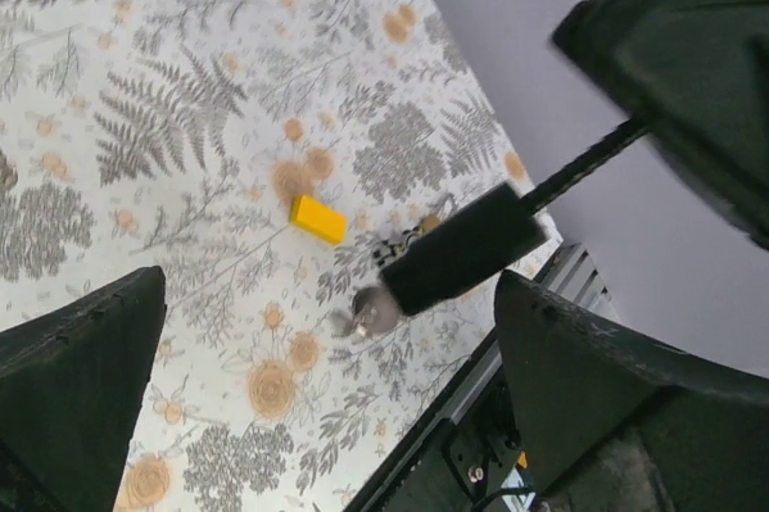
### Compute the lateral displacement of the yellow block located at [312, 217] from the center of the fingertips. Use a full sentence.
I need to move sideways to line up with the yellow block located at [312, 217], and the move is 0.6 in left.

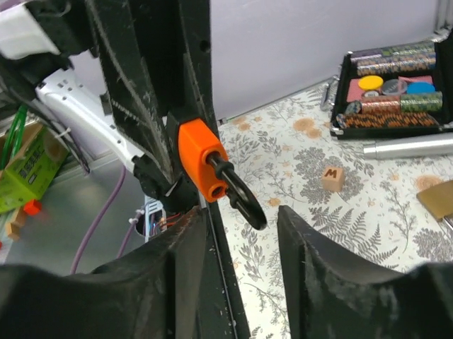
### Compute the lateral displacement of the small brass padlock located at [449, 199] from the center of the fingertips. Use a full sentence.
I need to move sideways to line up with the small brass padlock located at [449, 199], and the move is 11.6 in right.

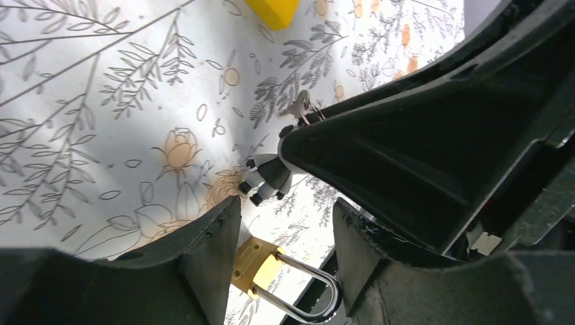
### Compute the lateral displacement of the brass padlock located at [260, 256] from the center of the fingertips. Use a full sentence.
I need to move sideways to line up with the brass padlock located at [260, 256], and the move is 0.5 in left.

